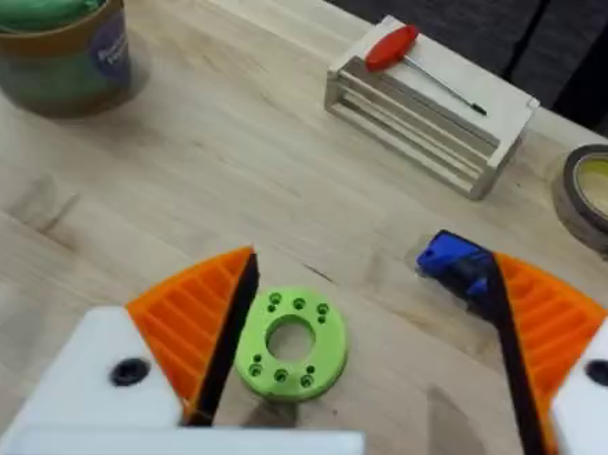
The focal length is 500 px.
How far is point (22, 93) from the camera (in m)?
0.442
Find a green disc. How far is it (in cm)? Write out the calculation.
Location: (288, 381)
Endpoints: (276, 399), (312, 290)
Apparent size = sqrt((312 - 276)^2 + (399 - 290)^2) = 115 px
Actual size: about 8.6 cm
Depth = focal length * actual size / apparent size = 500 * 8.6 / 115 = 37.4 cm
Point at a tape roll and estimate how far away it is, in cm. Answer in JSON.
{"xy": [607, 190], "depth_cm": 52.2}
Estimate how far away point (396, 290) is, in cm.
43.4
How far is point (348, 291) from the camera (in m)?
0.426
